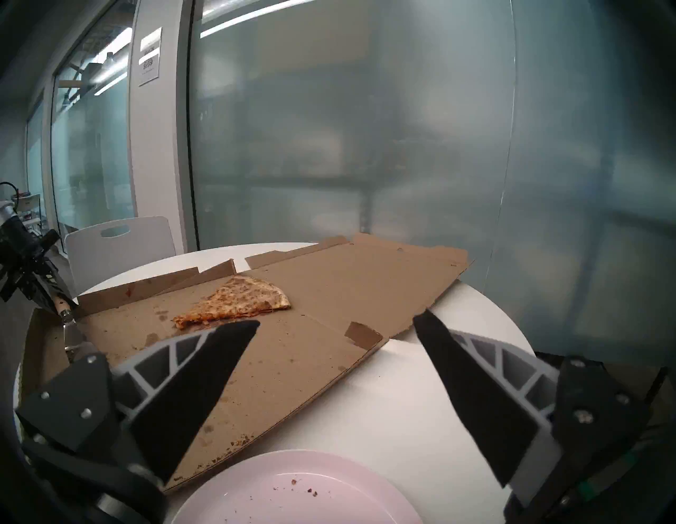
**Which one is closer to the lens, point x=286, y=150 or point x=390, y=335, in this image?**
Point x=390, y=335 is closer.

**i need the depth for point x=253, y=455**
Its depth is about 21.5 cm.

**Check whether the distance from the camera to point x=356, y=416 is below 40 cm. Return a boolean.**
true

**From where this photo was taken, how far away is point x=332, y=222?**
Close to 99.3 cm.

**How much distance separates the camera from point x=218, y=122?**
109.4 cm, roughly.

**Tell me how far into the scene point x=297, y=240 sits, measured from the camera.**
Approximately 108.9 cm.

